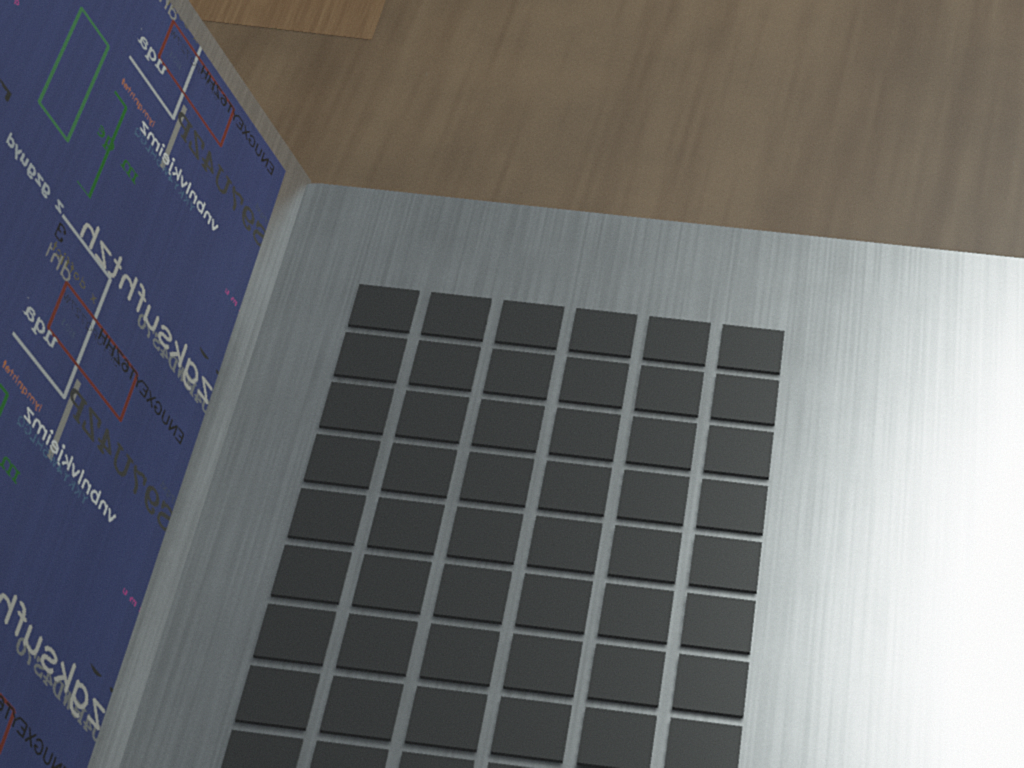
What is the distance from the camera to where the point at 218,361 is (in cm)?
66.9

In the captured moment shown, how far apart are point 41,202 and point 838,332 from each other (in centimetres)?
20.9

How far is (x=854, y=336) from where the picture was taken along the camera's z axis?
2.280 ft

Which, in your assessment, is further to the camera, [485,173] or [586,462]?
[485,173]

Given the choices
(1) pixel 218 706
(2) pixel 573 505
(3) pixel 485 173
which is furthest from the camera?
(3) pixel 485 173

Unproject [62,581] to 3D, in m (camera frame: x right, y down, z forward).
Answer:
(-0.097, 0.043, 0.585)

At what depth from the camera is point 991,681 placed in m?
0.610

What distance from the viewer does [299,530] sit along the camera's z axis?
2.096ft

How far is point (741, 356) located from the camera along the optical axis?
687 millimetres

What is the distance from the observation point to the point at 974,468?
25.99 inches

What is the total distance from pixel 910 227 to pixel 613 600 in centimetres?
17.6

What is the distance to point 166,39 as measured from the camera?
2.254 feet

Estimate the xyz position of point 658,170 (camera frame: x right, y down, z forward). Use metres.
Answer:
(0.041, -0.060, 0.763)

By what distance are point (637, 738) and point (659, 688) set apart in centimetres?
1.5

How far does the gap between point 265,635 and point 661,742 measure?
0.094 m

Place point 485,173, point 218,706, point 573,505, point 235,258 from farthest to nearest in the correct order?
point 485,173 → point 235,258 → point 573,505 → point 218,706

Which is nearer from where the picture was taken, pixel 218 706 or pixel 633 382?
pixel 218 706

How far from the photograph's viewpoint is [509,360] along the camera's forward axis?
0.684 meters

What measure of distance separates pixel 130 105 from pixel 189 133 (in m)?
0.026

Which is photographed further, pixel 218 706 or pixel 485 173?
pixel 485 173

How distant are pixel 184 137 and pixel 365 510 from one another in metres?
0.110

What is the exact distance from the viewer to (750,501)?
649 mm

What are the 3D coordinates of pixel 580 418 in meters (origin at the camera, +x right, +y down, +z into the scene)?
(0.017, 0.009, 0.669)
